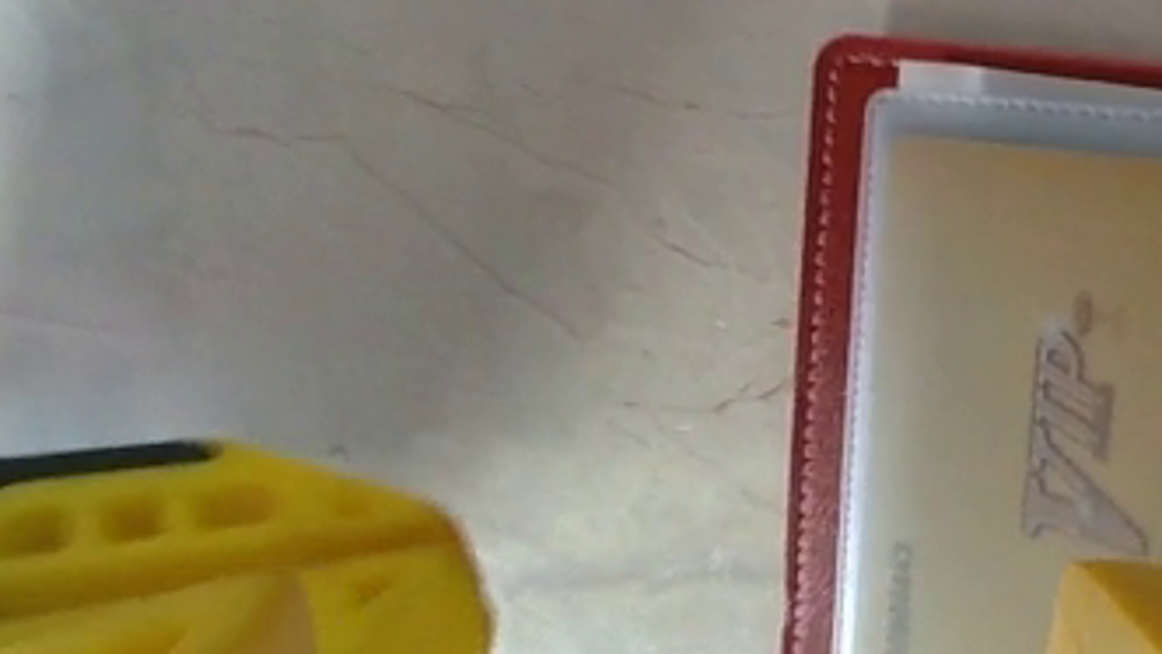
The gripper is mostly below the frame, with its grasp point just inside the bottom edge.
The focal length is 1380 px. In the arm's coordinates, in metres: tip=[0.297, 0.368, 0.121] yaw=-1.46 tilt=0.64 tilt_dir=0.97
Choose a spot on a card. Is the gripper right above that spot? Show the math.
Card: at (1072, 456)
Where the gripper would land: (1048, 354)
Error right in the image ≈ 0.004 m
Error up in the image ≈ -0.013 m
Image right, in the arm's axes = (cos(yaw), sin(yaw)) = (cos(-1.46), sin(-1.46)) = (0.111, -0.994)
Image up, in the arm's axes = (-sin(yaw), cos(yaw)) = (0.994, 0.111)
Move = error right × image right + error up × image up = 0.004 × (0.111, -0.994) + (-0.013) × (0.994, 0.111) = (-0.012, -0.005) m
Goal = tip + move = (0.297, 0.368) + (-0.012, -0.005) = (0.285, 0.363) m
Distance to move = √((-0.012)² + (-0.005)²) = 0.013 m
Lined up (within 0.02 m)? 0.013 < 0.02, so yes
